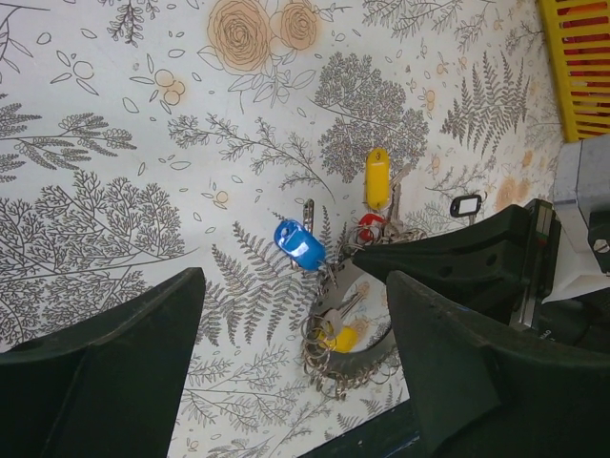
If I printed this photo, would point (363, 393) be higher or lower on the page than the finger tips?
Point (363, 393) is lower in the photo.

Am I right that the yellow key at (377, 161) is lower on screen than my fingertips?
No.

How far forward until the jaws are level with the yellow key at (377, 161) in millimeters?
148 millimetres more.

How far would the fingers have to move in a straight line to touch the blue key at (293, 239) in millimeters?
Around 110 millimetres, I'd say.

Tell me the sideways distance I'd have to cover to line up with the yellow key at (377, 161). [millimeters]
Looks like 63 millimetres to the right.

